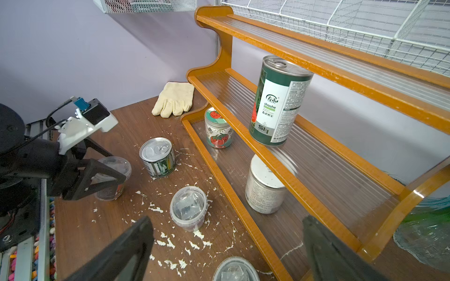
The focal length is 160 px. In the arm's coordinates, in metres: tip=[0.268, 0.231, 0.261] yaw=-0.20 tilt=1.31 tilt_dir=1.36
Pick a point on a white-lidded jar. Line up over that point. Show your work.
White-lidded jar: at (265, 192)
Where the gripper would land: below the picture
Error right in the picture ≈ 0.077 m
Error up in the picture ≈ 0.115 m
Picture right, in the arm's axes = (cos(yaw), sin(yaw)) = (cos(-0.20), sin(-0.20)) = (0.980, -0.199)
Picture up, in the arm's axes = (-sin(yaw), cos(yaw)) = (0.199, 0.980)
Move = error right × picture right + error up × picture up = 0.077 × (0.980, -0.199) + 0.115 × (0.199, 0.980) = (0.098, 0.097) m
Target = tip + move = (0.268, 0.231) + (0.098, 0.097) = (0.366, 0.328) m
Length of the move = √(0.098² + 0.097²) = 0.138 m
Lined up before moving (within 0.02 m)? 0.138 ≥ 0.02, so no
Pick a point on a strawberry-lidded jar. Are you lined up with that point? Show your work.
Strawberry-lidded jar: at (217, 131)
Where the gripper would land: below the picture
Error right in the picture ≈ -0.017 m
Error up in the picture ≈ 0.285 m
Picture right, in the arm's axes = (cos(yaw), sin(yaw)) = (cos(-0.20), sin(-0.20)) = (0.980, -0.199)
Picture up, in the arm's axes = (-sin(yaw), cos(yaw)) = (0.199, 0.980)
Move = error right × picture right + error up × picture up = -0.017 × (0.980, -0.199) + 0.285 × (0.199, 0.980) = (0.040, 0.283) m
Target = tip + move = (0.268, 0.231) + (0.040, 0.283) = (0.308, 0.514) m
Length of the move = √(0.040² + 0.283²) = 0.286 m
Lined up (within 0.02 m)? 0.286 ≥ 0.02, so no
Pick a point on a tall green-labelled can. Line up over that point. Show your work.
Tall green-labelled can: at (280, 102)
Where the gripper would land: below the picture
Error right in the picture ≈ 0.076 m
Error up in the picture ≈ 0.160 m
Picture right, in the arm's axes = (cos(yaw), sin(yaw)) = (cos(-0.20), sin(-0.20)) = (0.980, -0.199)
Picture up, in the arm's axes = (-sin(yaw), cos(yaw)) = (0.199, 0.980)
Move = error right × picture right + error up × picture up = 0.076 × (0.980, -0.199) + 0.160 × (0.199, 0.980) = (0.106, 0.142) m
Target = tip + move = (0.268, 0.231) + (0.106, 0.142) = (0.374, 0.373) m
Length of the move = √(0.106² + 0.142²) = 0.177 m
Lined up before moving (within 0.02 m)? 0.177 ≥ 0.02, so no
